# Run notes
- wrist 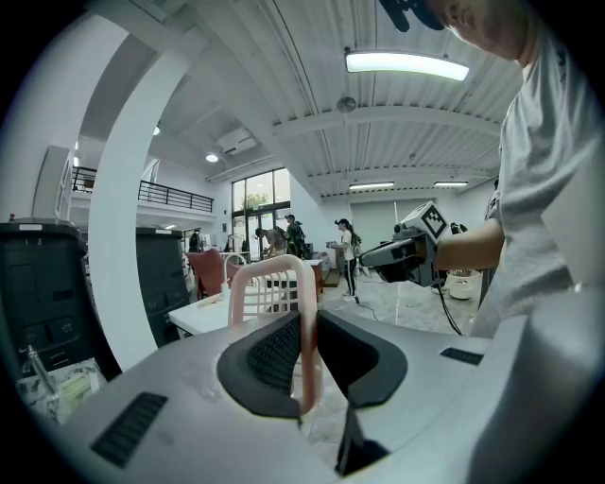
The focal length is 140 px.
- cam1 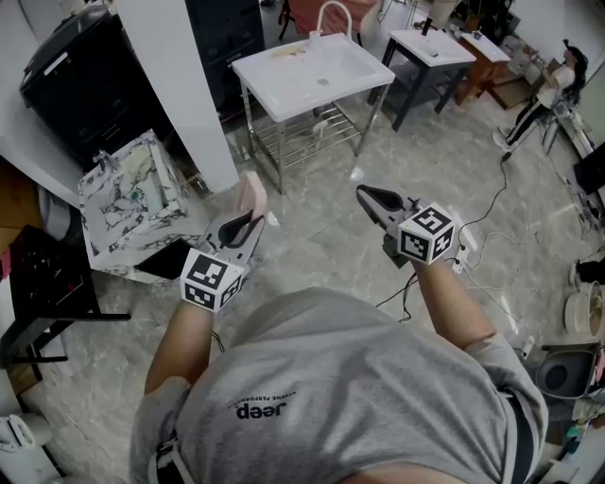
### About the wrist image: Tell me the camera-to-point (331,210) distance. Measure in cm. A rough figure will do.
523 cm

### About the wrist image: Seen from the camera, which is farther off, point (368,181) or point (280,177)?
point (280,177)

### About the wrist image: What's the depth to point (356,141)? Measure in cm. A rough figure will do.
214 cm

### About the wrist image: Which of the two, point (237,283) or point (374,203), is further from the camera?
point (374,203)

